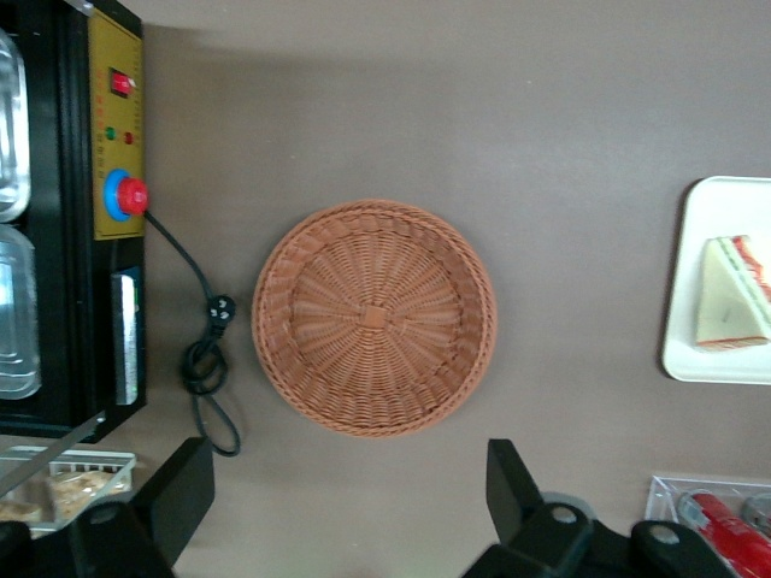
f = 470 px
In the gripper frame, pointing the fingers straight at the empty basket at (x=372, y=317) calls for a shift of 0.01 m to the left and 0.05 m down.
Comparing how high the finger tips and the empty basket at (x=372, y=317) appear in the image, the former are lower.
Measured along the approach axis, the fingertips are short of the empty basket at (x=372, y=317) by 0.43 m.
